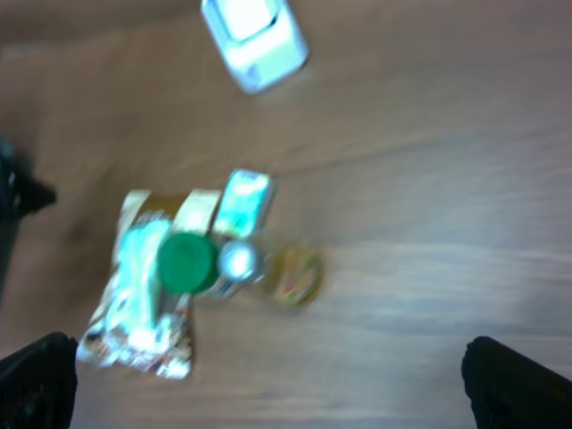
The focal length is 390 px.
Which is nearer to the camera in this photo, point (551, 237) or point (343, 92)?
point (551, 237)

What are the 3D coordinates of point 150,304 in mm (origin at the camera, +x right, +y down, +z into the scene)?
(-151, 100, 427)

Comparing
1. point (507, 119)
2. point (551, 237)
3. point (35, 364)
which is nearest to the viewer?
point (35, 364)

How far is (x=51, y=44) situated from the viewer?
72.2 centimetres

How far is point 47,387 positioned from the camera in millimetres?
82

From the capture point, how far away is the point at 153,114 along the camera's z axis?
579 millimetres

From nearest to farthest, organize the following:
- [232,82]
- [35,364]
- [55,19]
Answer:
[35,364] → [232,82] → [55,19]

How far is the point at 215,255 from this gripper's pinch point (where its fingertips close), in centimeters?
30.8

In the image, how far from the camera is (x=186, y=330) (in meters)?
0.457

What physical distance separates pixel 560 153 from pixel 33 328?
70.2 centimetres

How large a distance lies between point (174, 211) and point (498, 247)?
36.7 centimetres

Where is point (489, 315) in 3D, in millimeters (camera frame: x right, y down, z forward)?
(189, 94, 361)

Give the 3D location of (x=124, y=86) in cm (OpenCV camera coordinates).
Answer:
(-26.2, -20.8, 61.9)

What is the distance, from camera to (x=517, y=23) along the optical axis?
0.418m

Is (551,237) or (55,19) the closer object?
(551,237)

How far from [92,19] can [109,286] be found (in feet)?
1.575

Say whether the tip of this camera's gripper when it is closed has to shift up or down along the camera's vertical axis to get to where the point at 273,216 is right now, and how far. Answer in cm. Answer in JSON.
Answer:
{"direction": "up", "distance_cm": 3.2}

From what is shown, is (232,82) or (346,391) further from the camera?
(232,82)

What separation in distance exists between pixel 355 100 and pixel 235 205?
0.191m

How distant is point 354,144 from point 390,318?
7.78 inches

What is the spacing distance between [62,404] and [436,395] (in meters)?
0.355

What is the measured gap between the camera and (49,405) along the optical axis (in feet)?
0.273

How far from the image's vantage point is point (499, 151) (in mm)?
393

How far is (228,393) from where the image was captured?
1.417 feet

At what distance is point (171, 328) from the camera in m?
0.442

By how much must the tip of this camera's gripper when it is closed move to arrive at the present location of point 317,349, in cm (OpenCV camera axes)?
(3.5, 10.9, 31.4)

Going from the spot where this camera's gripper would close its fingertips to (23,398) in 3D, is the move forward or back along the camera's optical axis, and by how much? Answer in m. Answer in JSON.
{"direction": "back", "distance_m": 0.020}
